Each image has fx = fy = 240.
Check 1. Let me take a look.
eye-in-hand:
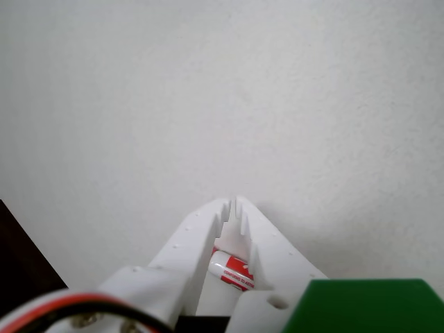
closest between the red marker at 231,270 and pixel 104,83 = red marker at 231,270
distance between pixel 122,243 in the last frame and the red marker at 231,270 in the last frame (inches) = 4
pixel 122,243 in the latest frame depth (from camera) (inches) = 9
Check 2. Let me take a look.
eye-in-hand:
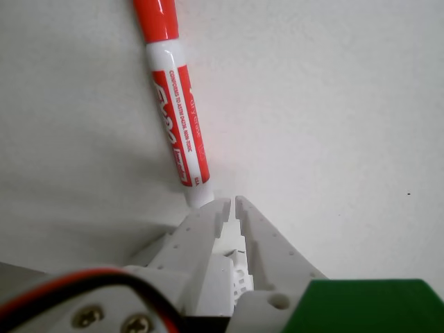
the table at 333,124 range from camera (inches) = 6
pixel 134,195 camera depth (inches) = 6
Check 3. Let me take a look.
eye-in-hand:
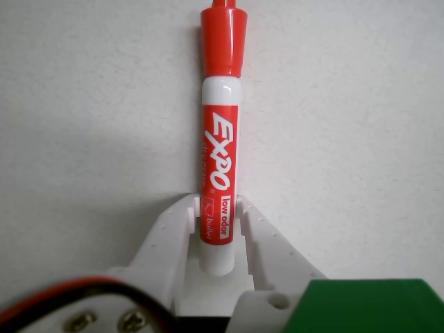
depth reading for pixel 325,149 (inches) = 5
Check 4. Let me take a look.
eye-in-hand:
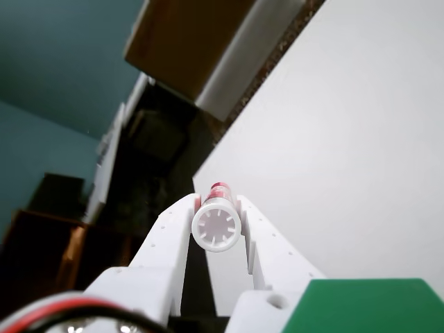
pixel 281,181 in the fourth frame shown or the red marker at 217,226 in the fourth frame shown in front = red marker at 217,226 in the fourth frame shown
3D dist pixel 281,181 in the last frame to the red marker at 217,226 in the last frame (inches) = 10
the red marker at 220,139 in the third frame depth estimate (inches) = 4
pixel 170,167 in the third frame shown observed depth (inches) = 5
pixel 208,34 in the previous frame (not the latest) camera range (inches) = 4
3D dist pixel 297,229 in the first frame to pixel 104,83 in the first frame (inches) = 7
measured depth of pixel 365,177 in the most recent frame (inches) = 10
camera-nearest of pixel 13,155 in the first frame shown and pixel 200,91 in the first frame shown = pixel 200,91 in the first frame shown
